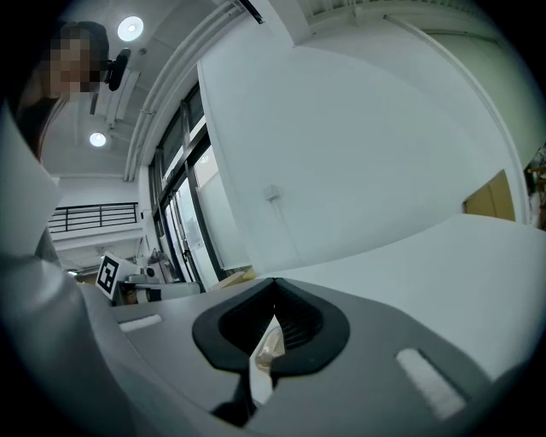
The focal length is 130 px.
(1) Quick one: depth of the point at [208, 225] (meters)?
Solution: 1.696m
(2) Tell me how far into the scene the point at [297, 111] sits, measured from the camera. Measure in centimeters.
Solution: 70.2cm
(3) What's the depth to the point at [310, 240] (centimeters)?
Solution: 73.6cm
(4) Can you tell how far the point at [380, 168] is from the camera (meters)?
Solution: 0.535m
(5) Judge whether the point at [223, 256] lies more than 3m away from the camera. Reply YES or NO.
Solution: NO
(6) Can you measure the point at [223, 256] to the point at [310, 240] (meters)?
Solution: 1.298m
